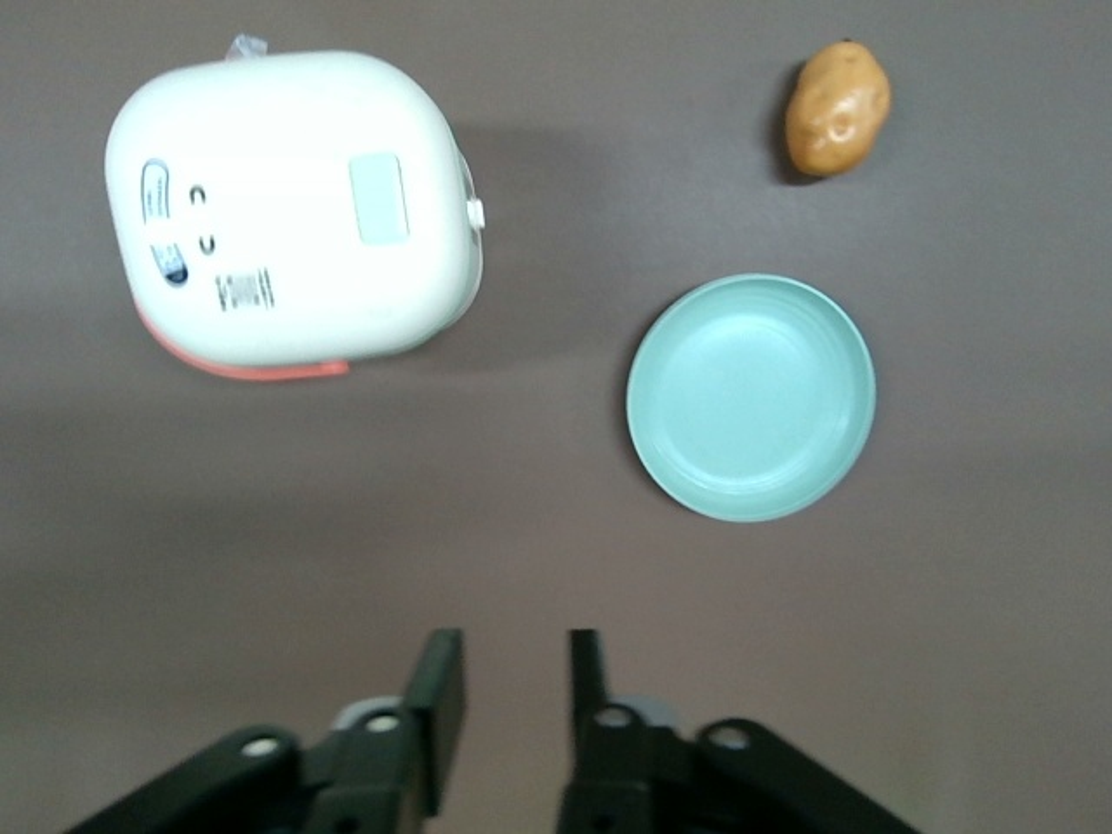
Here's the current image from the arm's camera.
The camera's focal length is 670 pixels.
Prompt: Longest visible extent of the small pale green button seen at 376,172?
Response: Roughly 4.4 cm at its longest.

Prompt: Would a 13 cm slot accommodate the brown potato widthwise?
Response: Yep

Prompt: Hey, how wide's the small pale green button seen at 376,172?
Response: 2.5 cm wide.

